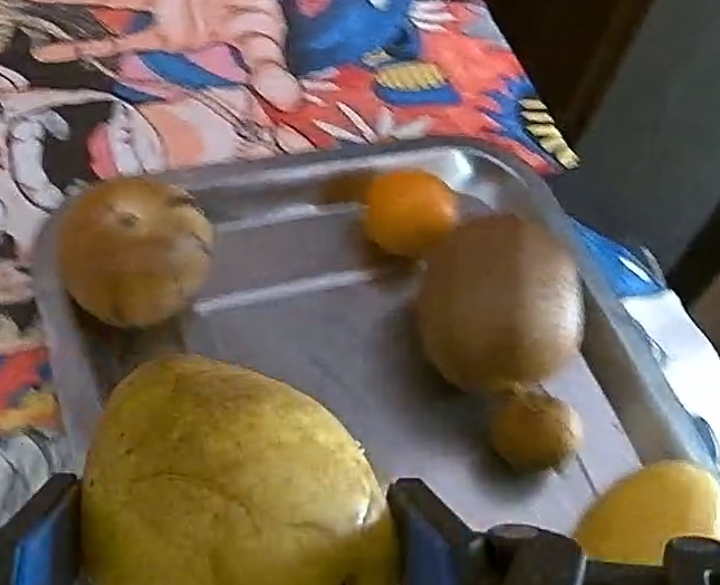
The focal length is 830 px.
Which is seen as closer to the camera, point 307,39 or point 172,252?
point 172,252

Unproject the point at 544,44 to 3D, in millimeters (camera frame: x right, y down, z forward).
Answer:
(252, -327, 1060)

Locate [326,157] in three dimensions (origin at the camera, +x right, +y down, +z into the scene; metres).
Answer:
(-0.012, -0.051, 0.313)

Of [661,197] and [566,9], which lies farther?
[566,9]

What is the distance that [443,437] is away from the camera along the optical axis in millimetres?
266

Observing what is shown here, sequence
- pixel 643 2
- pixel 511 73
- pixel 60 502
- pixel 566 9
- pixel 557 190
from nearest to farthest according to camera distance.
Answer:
pixel 60 502 < pixel 557 190 < pixel 511 73 < pixel 643 2 < pixel 566 9

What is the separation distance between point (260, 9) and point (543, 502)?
25.4 centimetres

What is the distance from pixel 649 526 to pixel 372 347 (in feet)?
0.367

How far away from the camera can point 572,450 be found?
25.5cm

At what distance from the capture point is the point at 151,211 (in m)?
0.245

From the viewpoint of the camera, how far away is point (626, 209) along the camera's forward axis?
0.963 m

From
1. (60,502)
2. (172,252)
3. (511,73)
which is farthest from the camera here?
(511,73)

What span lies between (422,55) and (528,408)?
7.86 inches

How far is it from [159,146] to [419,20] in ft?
0.512

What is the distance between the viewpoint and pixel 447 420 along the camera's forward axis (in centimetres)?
27.0

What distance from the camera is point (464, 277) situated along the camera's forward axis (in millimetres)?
258

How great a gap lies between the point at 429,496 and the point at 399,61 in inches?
11.34

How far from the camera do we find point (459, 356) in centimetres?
25.8

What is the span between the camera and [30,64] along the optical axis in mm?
332

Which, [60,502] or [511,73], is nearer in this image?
[60,502]

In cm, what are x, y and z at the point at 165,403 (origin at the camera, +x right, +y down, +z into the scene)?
(-3.2, 1.8, 13.4)

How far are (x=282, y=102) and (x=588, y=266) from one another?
0.144 m

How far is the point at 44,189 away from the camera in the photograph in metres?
0.290
